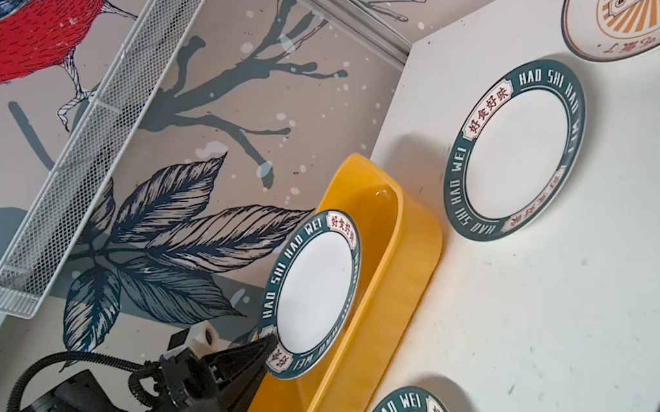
[request] Work out how far point (403, 141) is from the camera's viewpoint. In centimeters, please. A rough figure will do. Spell it out.
[reply] sixty-five centimetres
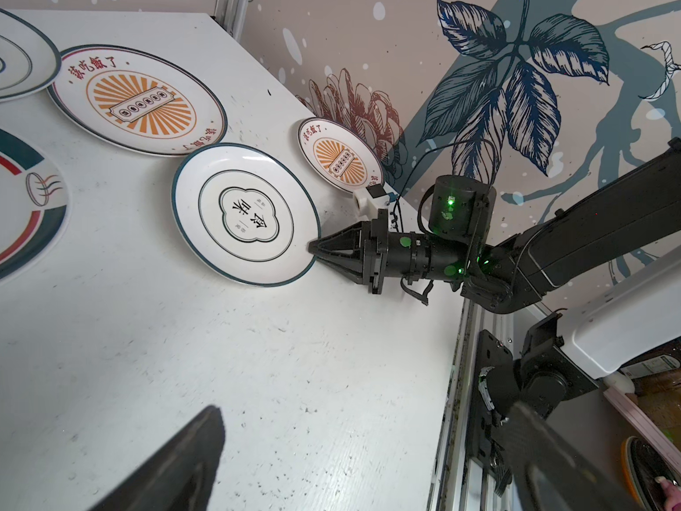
[request] Work out how far point (160, 113) is from the camera's viewpoint. In centimeters, please. A rough figure will do. Spell it out.
[reply] forty centimetres
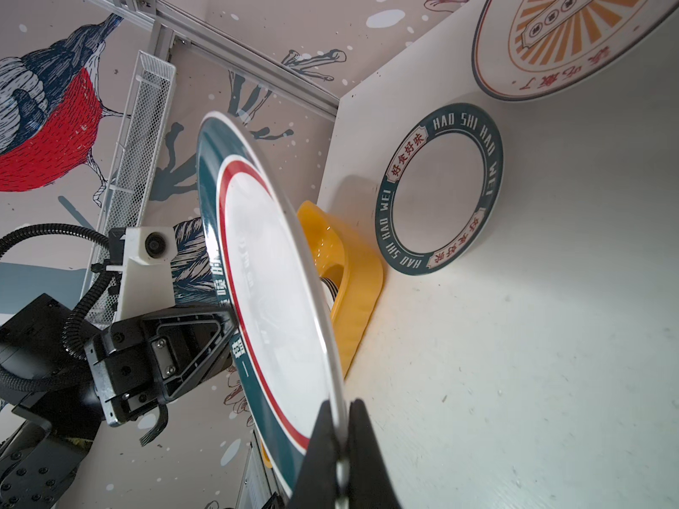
[request] Work out how far point (525, 233) is from the camera's viewpoint. In centimeters, please. A rough figure will do. Spell it out.
[reply] twenty-three centimetres
